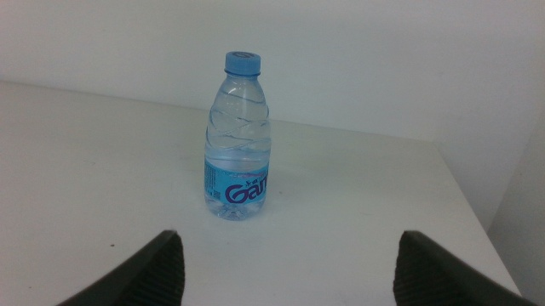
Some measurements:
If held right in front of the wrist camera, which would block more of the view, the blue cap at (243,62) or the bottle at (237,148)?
The bottle.
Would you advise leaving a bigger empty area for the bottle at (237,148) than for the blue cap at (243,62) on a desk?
Yes.
